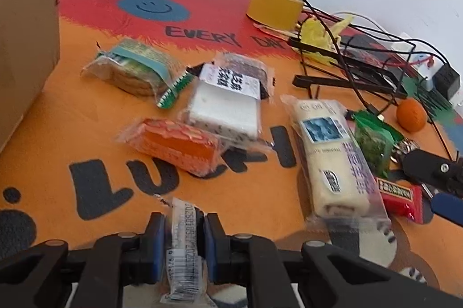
Pushing the tape roll at pixel <273, 6> away from the barcode at pixel <184, 244>: right or left, camera view?
=> right
Using screen coordinates where y increases downward, is the dy needed to move a cursor from the long white roll at pixel <331, 156> to the cracker pack at pixel <131, 66> positive or negative?
=> negative
If the robot clears objects from right to left in the image, which does it pick first, the orange pack at pixel <175, 145> or the tape roll at pixel <273, 6>?
=> the tape roll
To switch this shot from landscape to portrait, suppose you rotate it a quarter turn to the right, clockwise. Would the white cake pack at pixel <227, 107> then sit below or above the long white roll at pixel <331, 156>?
=> above
Rotate the picture so its right edge becomes the top. Is the orange pack at pixel <175, 145> now below or above the long white roll at pixel <331, 156>?
=> below
Would the lens need a longer focus distance for the tape roll at pixel <273, 6> than for the white cake pack at pixel <227, 107>?
=> yes
